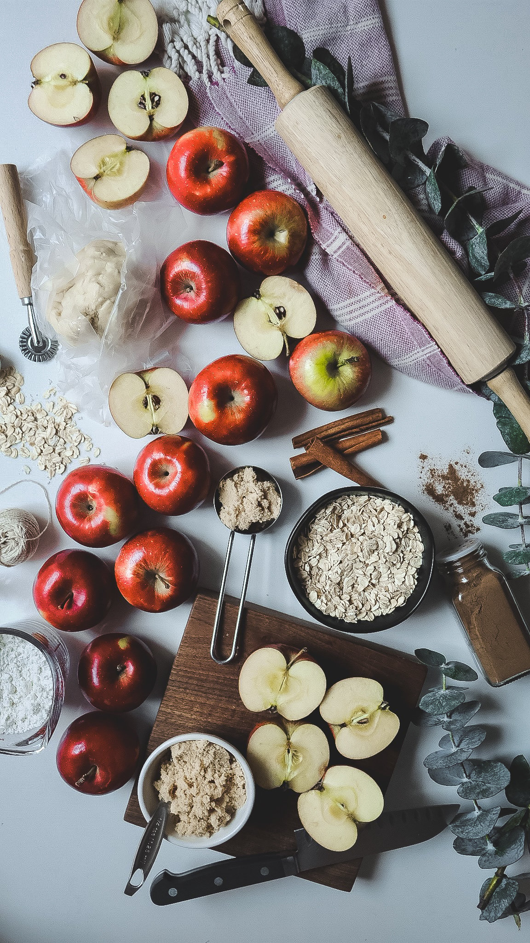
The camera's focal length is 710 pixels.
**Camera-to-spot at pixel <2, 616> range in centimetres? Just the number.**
66.6

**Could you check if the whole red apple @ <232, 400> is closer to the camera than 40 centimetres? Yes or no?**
no

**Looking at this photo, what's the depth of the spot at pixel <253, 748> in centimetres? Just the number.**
60.2

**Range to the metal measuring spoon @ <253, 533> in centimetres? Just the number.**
63.2

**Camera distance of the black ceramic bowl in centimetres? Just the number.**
61.1

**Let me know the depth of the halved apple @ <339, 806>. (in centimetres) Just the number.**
60.4

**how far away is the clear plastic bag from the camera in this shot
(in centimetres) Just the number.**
61.3

